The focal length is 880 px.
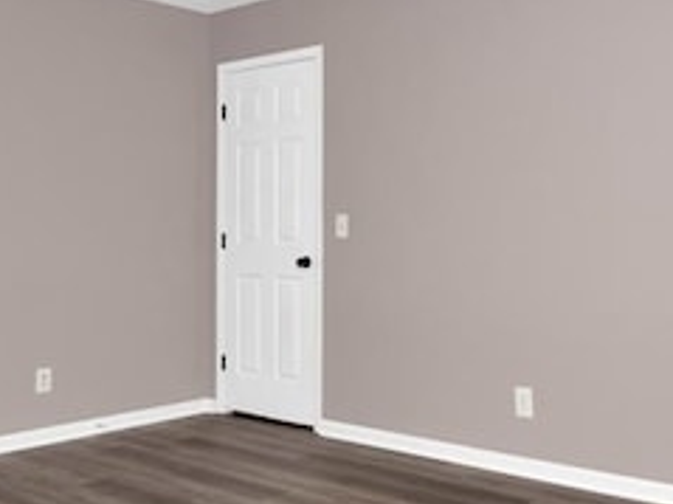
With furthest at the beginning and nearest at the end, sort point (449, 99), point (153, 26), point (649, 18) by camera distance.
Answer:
point (153, 26) > point (449, 99) > point (649, 18)

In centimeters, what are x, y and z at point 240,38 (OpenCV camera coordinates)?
(-57, -132, 549)

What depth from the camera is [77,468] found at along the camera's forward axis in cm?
442

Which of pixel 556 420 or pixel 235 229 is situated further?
pixel 235 229

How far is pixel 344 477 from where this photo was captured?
417cm

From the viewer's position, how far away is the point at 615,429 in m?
3.77

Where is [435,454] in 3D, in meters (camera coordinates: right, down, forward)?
(0.51, 1.02, 4.46)

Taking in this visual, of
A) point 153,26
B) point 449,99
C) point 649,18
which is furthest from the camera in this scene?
point 153,26

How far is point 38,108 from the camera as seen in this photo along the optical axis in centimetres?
492

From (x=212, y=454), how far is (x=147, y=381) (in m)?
0.96

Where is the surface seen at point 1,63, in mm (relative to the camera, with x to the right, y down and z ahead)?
(-1729, -988, 4779)

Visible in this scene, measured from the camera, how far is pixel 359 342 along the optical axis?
4823 mm

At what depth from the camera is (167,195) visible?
5.52 metres

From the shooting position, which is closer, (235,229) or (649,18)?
(649,18)

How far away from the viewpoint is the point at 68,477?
4.27 metres

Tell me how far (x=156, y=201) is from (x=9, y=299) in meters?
1.05

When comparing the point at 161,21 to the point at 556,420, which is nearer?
the point at 556,420

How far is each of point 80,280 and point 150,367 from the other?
0.70m

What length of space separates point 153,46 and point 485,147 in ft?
7.50

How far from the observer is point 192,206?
5.65 meters

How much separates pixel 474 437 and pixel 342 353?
0.96 meters

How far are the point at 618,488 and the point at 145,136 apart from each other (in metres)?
3.35

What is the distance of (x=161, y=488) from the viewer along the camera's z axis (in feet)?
13.3
